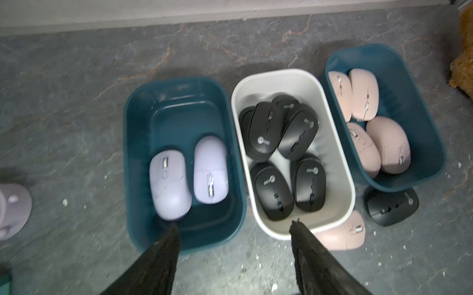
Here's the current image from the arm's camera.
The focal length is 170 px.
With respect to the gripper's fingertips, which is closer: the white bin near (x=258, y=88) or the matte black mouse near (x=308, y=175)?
the matte black mouse
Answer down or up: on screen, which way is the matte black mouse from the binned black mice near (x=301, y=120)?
down
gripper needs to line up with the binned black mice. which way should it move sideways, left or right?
right
